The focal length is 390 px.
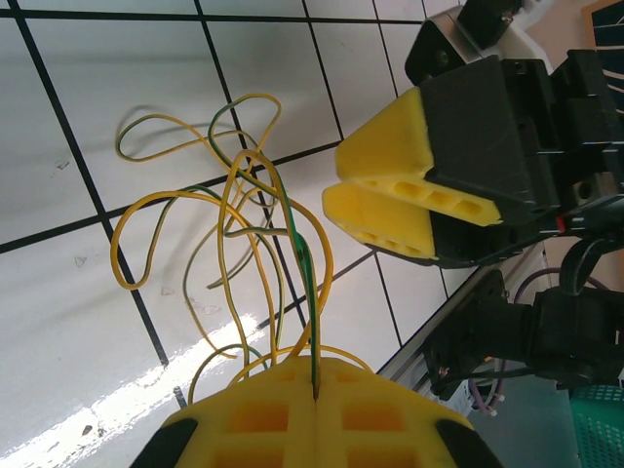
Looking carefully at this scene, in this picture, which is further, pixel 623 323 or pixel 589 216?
pixel 623 323

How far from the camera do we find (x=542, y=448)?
1.937ft

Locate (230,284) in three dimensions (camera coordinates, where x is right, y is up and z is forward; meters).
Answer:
(-0.051, -0.031, 0.246)

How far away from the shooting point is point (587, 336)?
13.24 inches

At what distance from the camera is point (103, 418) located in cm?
19.2

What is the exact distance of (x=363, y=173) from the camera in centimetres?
14.5

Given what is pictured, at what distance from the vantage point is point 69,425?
0.182 meters

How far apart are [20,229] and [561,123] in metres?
0.230

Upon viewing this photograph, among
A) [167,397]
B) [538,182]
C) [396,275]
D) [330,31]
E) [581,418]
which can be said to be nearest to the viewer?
[538,182]

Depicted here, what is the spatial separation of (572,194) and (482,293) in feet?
1.137

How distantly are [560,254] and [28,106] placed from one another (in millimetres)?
745

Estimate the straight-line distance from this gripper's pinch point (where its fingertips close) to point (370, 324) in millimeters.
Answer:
251

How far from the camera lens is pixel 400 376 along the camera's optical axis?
35.7 cm

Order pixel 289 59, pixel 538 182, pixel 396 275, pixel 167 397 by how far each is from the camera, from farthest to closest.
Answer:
pixel 396 275
pixel 289 59
pixel 167 397
pixel 538 182

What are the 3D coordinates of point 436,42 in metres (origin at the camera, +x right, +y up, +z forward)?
(0.065, 0.100, 0.198)

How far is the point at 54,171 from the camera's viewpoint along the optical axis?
0.184 meters

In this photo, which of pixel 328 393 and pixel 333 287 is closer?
pixel 328 393

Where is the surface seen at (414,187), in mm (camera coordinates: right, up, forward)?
(39, 18, 144)

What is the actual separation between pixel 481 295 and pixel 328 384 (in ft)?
1.425

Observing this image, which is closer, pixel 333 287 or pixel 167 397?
pixel 167 397

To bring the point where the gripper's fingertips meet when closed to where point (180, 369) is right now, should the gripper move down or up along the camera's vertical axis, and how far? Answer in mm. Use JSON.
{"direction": "down", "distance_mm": 42}

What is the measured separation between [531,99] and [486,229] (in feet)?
0.201

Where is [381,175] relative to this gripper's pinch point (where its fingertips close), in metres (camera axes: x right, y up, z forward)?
(0.024, 0.056, 0.046)

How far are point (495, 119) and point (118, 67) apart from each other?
190mm

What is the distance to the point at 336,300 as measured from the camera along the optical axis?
31.0 cm

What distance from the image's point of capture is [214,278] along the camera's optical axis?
0.238 meters

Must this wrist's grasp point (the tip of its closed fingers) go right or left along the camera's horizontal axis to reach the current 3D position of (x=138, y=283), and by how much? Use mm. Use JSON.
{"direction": "left", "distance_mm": 94}
